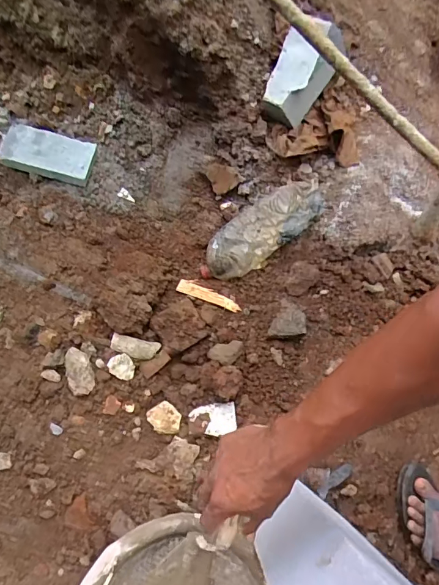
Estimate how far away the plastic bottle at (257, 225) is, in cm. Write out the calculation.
Edge pixels: (206, 274), (316, 182)
Actual size ≈ 31.4 cm
Apparent size = sqrt((316 - 206)^2 + (274 - 182)^2) = 143 px
Focal length ≈ 430 px
Depth = focal length * actual size / apparent size = 430 * 31.4 / 143 = 94.4 cm
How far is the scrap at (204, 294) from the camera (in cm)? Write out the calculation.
Edge pixels: (177, 284), (241, 309)
Actual size ≈ 14.7 cm
Apparent size = sqrt((241 - 177)^2 + (309 - 284)^2) = 69 px
Depth = focal length * actual size / apparent size = 430 * 14.7 / 69 = 91.6 cm
